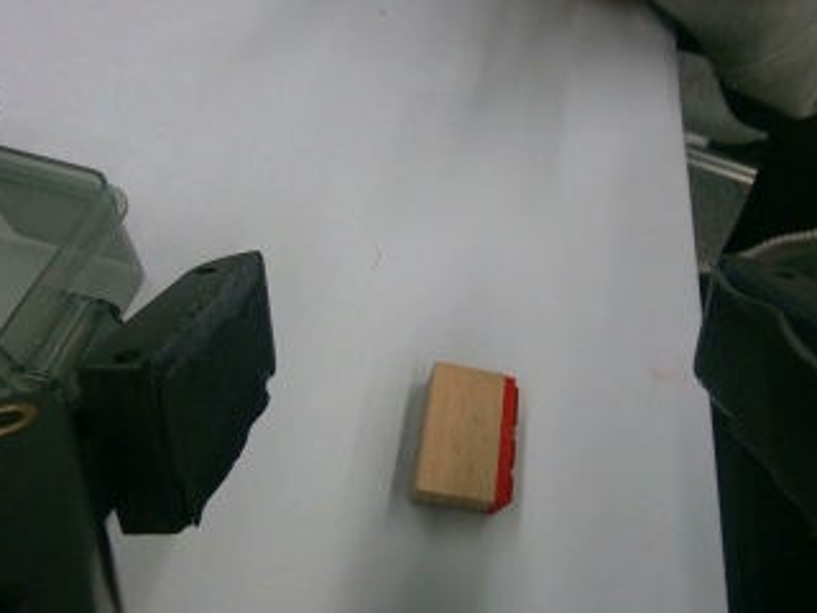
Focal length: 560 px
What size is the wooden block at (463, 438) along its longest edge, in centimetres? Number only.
3.7
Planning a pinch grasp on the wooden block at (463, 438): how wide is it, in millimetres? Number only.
25
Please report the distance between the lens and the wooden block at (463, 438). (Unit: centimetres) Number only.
14.5
